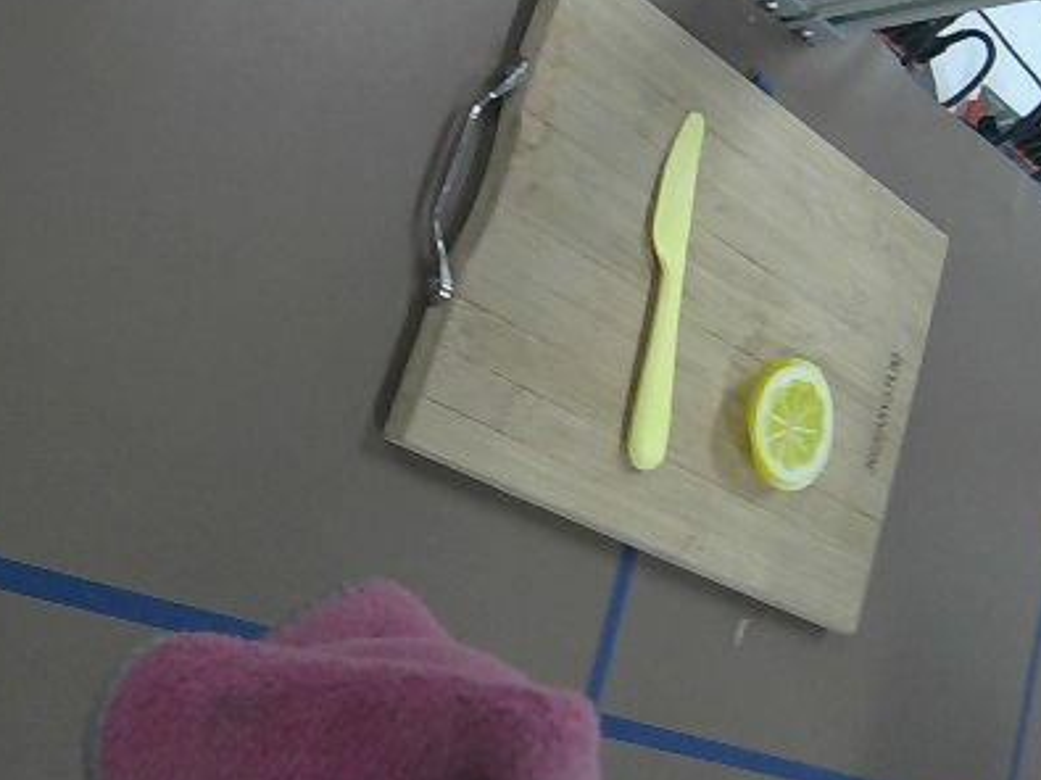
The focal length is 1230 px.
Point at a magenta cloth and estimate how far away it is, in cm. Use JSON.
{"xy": [349, 728], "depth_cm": 15.7}
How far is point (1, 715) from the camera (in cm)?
41.4
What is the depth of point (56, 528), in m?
0.43
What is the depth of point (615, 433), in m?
0.56
